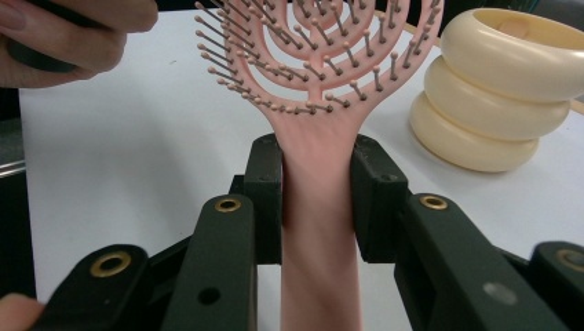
Input: What depth would a depth sensor at the camera report for pixel 324,262? A rough figure will do.
Output: 0.09 m.
Input: From this vantage point, how far off is pixel 112,184? A rough figure will do.
Output: 0.19 m.
Input: How far off is pixel 112,184 from pixel 544,159? A rough figure will do.
Output: 0.35 m.
Input: Distance, pixel 400,77 to pixel 141,54? A rough figure will do.
Output: 0.32 m.
Input: What is the distance between the camera and pixel 544,159? A rough figure will do.
Output: 0.27 m.
Input: Between pixel 324,262 and pixel 245,191, what's the distance? A rough figure will do.
Output: 0.03 m.
Input: If you measured from the camera, would pixel 400,77 or pixel 141,54 be closer?
Output: Pixel 400,77.
